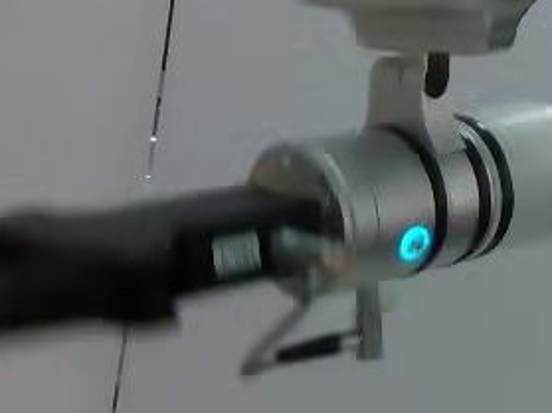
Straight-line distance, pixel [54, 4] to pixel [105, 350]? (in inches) Close to 10.2 in.
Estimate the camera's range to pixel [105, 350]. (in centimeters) That's 91.2 cm.
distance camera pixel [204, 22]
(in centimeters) That's 95.0 cm.
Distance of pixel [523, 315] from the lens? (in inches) Somewhere near 33.5 in.
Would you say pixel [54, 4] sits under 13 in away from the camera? no
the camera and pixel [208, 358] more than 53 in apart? no
